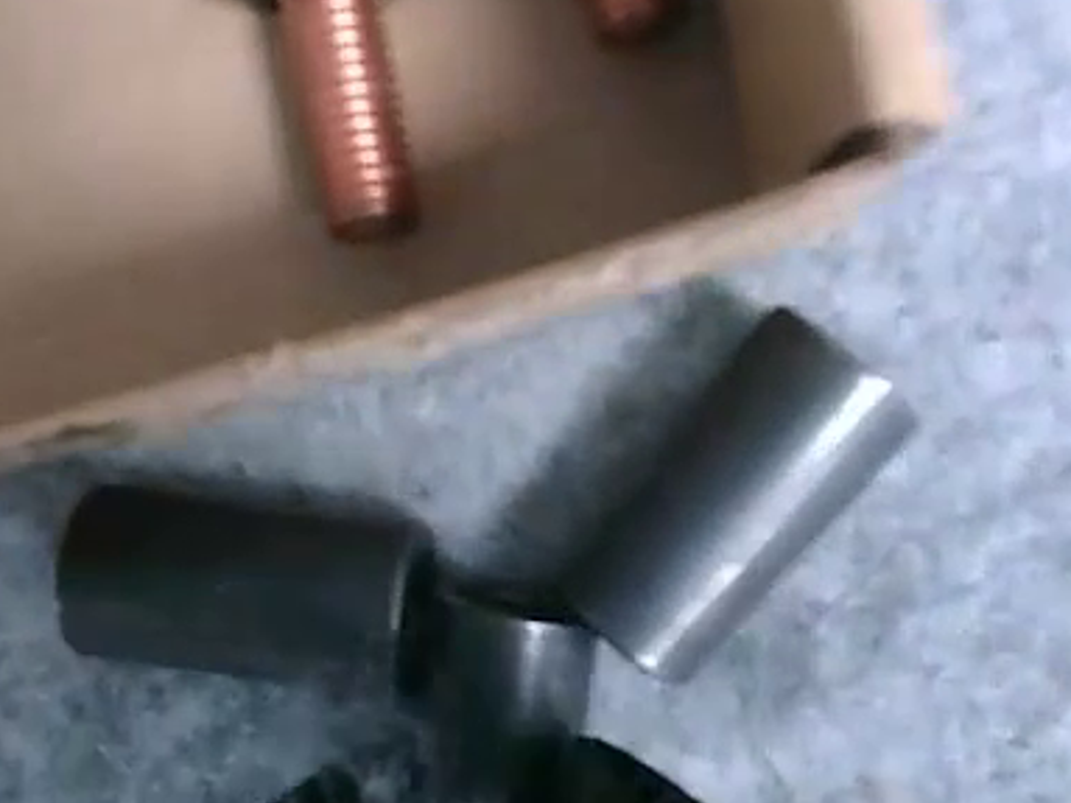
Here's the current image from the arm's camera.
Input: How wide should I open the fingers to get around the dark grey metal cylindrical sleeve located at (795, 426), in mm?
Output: That'd be about 15 millimeters.
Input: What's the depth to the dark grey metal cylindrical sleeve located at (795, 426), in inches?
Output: It's roughly 4.4 inches from the lens.
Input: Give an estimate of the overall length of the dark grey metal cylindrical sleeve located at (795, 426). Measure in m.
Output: It's 0.033 meters long.
